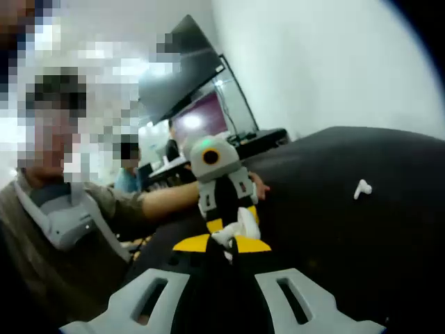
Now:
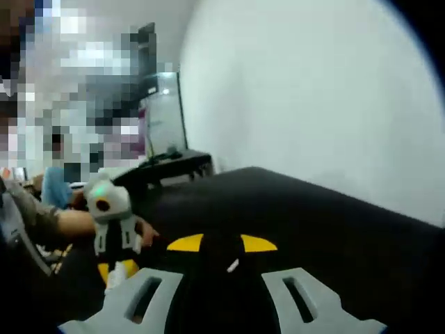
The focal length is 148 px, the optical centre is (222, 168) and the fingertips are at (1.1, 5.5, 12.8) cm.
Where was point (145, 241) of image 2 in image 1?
[259, 192]
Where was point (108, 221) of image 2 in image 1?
[214, 178]
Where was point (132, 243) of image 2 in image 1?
[249, 190]
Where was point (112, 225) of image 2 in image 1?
[219, 182]
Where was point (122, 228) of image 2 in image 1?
[232, 180]
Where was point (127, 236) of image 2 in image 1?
[242, 186]
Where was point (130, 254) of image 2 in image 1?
[249, 202]
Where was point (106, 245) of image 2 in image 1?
[216, 202]
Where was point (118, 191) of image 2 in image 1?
[225, 141]
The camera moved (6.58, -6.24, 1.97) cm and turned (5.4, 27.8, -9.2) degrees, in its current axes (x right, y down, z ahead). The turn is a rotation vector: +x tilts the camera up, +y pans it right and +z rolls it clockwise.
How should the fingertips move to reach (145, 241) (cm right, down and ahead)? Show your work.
In image 1: (259, 192)
Lens distortion: too large to triangulate
Estimated depth ≈ 20.8 cm
Right of the camera ≈ -13.4 cm
Down from the camera ≈ 12.8 cm
From the fingertips = (right, down, depth) - fingertips = (-13.4, 12.8, 20.8) - (1.1, 5.5, 12.8) = (-14.5, 7.3, 8.0) cm
If I closed now, would that point be between the fingertips? no
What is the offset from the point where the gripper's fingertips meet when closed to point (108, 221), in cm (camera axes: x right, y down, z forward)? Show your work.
In image 1: (214, 178)
Lens distortion: too large to triangulate
Estimated depth ≈ 18.6 cm
Right of the camera ≈ -19.7 cm
Down from the camera ≈ 9.2 cm
From the fingertips = (right, down, depth) - fingertips = (-19.7, 9.2, 18.6) - (1.1, 5.5, 12.8) = (-20.8, 3.7, 5.8) cm
If I closed now, would that point be between the fingertips? no
